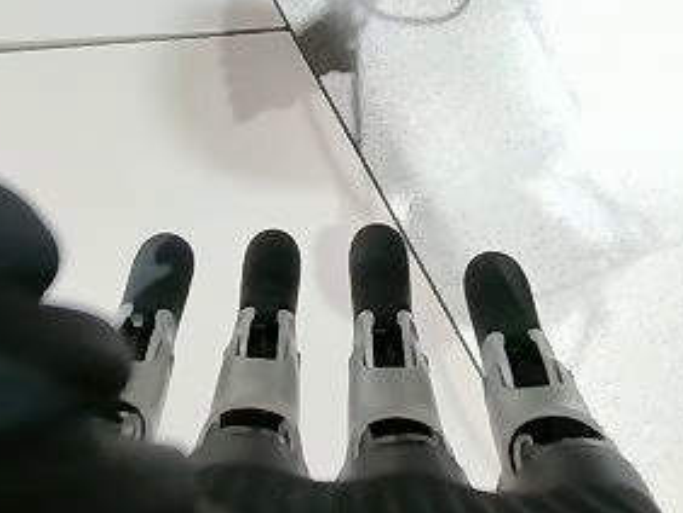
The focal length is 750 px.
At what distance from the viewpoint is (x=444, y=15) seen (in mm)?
589

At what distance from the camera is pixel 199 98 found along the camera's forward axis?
0.33m

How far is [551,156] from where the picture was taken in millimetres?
613

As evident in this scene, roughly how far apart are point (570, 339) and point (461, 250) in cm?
10.8

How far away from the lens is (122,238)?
0.23 meters

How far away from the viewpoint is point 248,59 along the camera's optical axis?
0.41 m

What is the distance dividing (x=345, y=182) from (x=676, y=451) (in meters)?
0.36

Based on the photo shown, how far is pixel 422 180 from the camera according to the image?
0.63 m

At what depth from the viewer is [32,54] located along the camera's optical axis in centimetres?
22.2

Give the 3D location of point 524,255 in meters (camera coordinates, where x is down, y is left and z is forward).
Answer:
(-0.004, -0.146, 0.639)

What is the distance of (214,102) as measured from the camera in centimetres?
34.3

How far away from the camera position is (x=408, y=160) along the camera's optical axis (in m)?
0.63

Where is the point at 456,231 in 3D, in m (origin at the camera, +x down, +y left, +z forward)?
(-0.023, -0.093, 0.641)

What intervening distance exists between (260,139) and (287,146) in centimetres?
3.6

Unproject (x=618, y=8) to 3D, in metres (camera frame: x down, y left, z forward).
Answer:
(-0.189, -0.210, 0.572)
